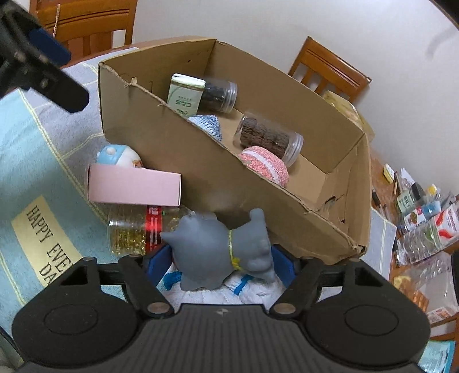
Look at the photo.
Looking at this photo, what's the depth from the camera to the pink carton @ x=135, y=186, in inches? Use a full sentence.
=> From the lens, the pink carton @ x=135, y=186 is about 6 inches away.
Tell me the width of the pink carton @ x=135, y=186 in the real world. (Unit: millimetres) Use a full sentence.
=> Side to side, the width of the pink carton @ x=135, y=186 is about 28 millimetres.
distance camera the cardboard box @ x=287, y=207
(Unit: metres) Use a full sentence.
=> The cardboard box @ x=287, y=207 lies at roughly 0.14 metres from the camera.
